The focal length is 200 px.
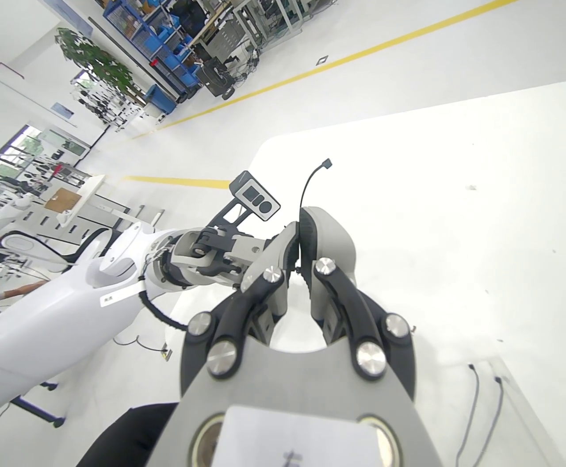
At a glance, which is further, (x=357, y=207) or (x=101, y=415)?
(x=101, y=415)

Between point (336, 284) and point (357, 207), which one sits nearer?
point (336, 284)

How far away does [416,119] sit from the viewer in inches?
15.23

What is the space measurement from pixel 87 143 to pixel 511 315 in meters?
7.526

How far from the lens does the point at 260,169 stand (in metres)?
0.569

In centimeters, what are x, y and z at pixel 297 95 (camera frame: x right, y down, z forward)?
(-3.0, -133.2, 212.8)

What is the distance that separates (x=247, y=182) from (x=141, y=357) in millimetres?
2060

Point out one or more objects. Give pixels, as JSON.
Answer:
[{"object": "zip tie", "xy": [307, 183]}]

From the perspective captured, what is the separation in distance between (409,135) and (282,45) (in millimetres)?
3722

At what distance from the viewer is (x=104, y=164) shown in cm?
470.3

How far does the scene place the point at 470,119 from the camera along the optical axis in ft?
1.082

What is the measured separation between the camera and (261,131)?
2165mm

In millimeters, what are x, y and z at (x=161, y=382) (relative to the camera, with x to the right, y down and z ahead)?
(-942, 1114, 1339)

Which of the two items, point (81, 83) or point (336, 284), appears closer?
point (336, 284)

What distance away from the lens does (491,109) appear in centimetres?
32.1

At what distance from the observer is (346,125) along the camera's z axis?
485 mm

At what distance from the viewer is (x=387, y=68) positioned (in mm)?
1581

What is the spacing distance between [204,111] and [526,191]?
4213 mm
